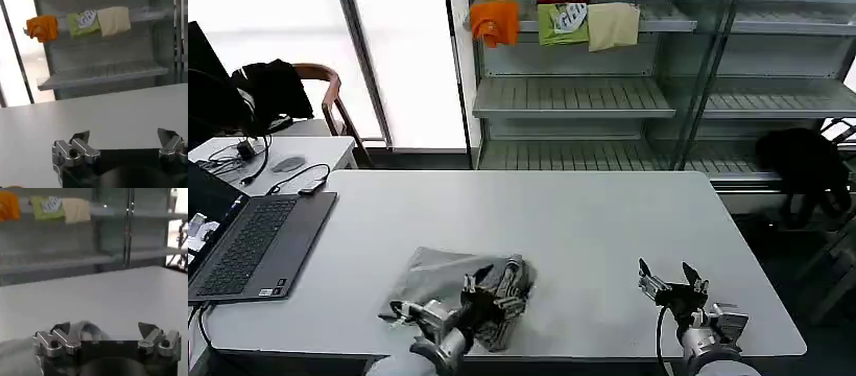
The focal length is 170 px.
Question: At what distance from the camera does the surface at [157, 145] appear? Roughly is fine. Reply in plain English.
Answer: The camera sees the surface at [157, 145] at a depth of 0.3 m.

Question: At what distance from the camera does the surface at [60, 12] appear? Roughly is fine. Reply in plain English.
Answer: The camera sees the surface at [60, 12] at a depth of 1.5 m.

Question: At what distance from the camera does the surface at [66, 44] appear? Roughly is fine. Reply in plain English.
Answer: The camera sees the surface at [66, 44] at a depth of 1.5 m.

